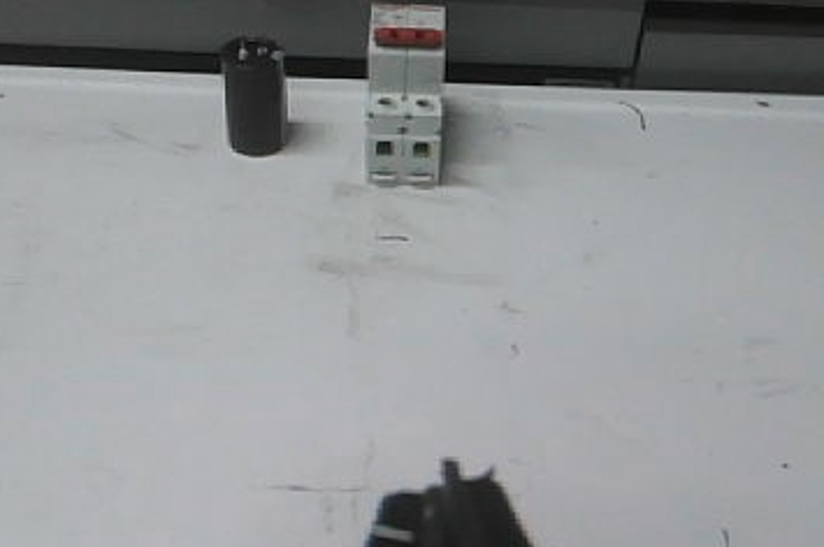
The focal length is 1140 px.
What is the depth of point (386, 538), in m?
0.100
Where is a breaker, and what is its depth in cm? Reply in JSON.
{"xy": [405, 33], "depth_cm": 51.7}
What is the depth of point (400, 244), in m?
0.518
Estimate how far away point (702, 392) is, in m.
0.455
